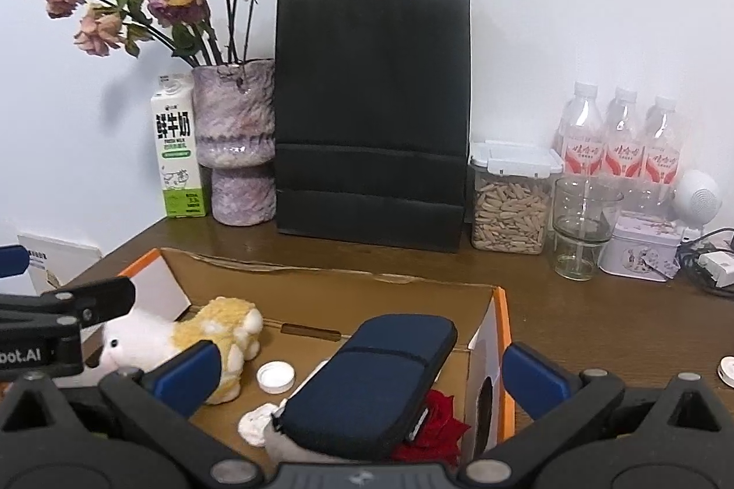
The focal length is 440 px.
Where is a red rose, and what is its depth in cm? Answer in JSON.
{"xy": [436, 428], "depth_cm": 23.0}
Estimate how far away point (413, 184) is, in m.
0.535
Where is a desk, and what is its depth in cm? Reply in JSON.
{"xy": [625, 317], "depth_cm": 40.5}
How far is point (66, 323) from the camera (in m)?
0.127
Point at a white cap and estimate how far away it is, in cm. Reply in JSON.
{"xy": [275, 375], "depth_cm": 33.8}
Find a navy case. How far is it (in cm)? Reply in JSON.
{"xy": [380, 381], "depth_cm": 23.1}
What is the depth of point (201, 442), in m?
0.062
